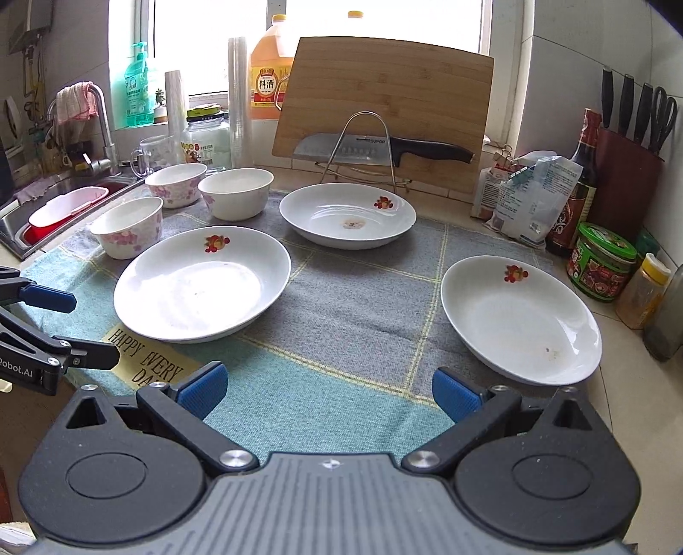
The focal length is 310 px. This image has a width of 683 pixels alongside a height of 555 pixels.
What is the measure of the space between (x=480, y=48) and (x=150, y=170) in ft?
2.503

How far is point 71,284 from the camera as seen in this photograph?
0.972 feet

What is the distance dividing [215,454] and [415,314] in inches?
10.34

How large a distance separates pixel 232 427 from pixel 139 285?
0.186 meters

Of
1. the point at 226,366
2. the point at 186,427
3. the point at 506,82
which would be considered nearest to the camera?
the point at 186,427

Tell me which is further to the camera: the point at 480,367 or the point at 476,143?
the point at 476,143

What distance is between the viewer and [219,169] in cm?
60.3

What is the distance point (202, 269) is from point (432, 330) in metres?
0.247

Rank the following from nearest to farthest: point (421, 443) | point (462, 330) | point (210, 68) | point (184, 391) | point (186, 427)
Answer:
point (186, 427)
point (184, 391)
point (421, 443)
point (462, 330)
point (210, 68)

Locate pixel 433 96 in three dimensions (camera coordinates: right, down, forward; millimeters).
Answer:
(158, -307, 415)

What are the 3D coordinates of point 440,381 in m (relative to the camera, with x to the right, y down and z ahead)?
(0.042, 0.035, 0.115)

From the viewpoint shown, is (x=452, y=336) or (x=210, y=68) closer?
(x=452, y=336)

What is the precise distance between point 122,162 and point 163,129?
0.499ft

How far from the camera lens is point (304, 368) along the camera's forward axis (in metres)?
0.242

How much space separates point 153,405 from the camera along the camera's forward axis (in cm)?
7.1

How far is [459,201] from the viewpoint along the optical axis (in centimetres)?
54.4

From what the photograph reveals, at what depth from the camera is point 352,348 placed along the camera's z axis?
0.261 metres

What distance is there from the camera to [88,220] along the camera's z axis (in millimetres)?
450

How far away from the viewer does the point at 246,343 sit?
25.9 centimetres

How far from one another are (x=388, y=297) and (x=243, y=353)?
0.494 ft

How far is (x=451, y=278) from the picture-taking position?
0.977 feet

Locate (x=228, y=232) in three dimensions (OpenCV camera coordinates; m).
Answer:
(-0.121, -0.067, 0.350)

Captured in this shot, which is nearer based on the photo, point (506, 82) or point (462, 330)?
point (462, 330)
